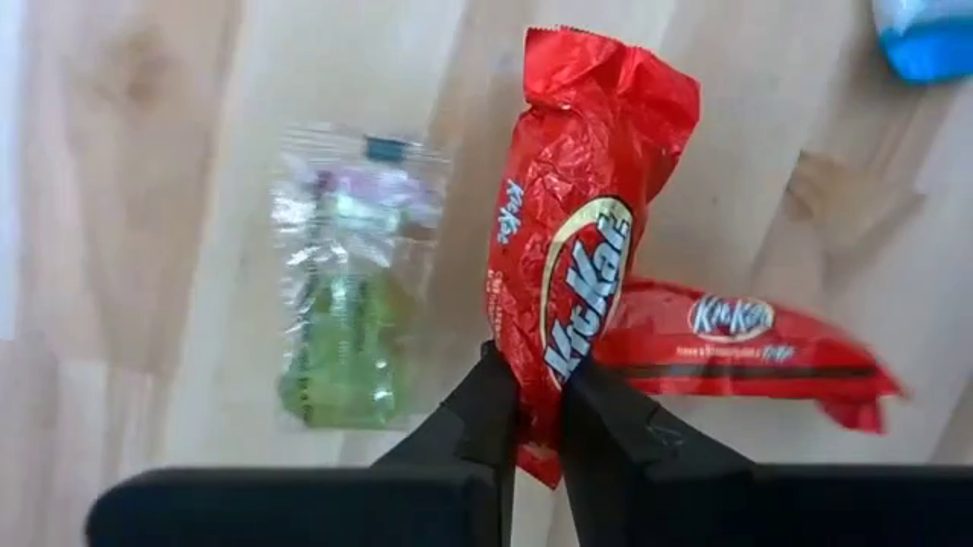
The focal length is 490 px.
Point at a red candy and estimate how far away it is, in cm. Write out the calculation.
Position in the image: (605, 123)
Opposite edges: (541, 479), (618, 43)
Apparent span = √((618 - 541)² + (479 - 43)²) = 443 px
Real span ≈ 7.9 cm
Distance = focal length · real span / apparent span = 490 · 7.9 / 443 = 8.7 cm
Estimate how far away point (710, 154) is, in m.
0.123
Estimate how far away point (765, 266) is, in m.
0.131
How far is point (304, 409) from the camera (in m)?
0.125
